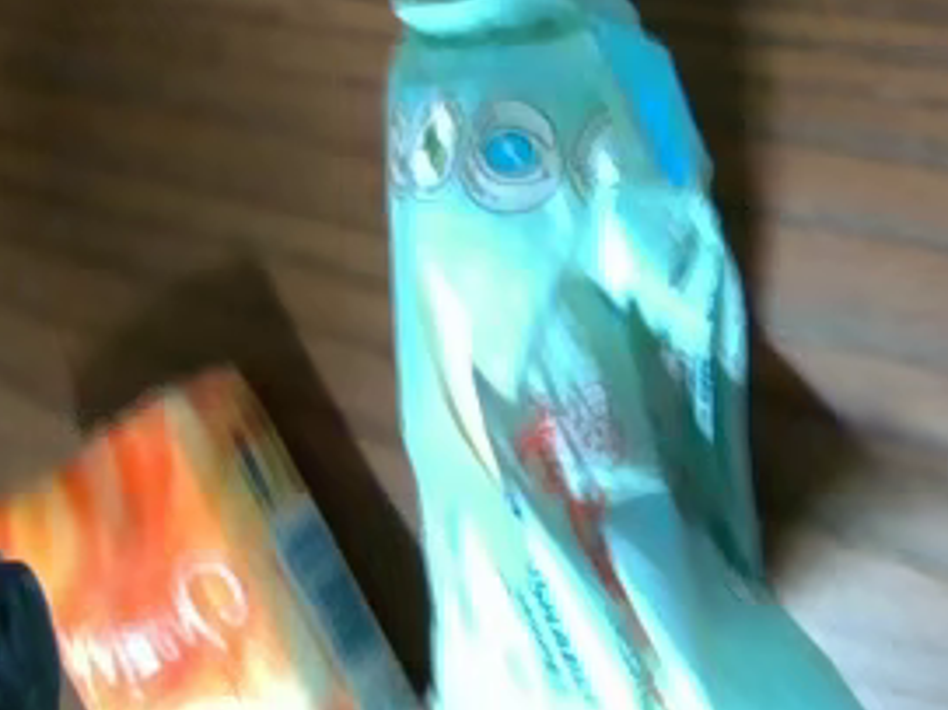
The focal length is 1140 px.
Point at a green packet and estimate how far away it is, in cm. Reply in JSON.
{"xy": [634, 683], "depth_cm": 14.5}
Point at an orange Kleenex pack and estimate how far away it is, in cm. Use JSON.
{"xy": [232, 669], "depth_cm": 18.1}
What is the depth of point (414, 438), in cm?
17.0
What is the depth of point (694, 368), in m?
0.16
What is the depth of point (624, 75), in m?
0.14
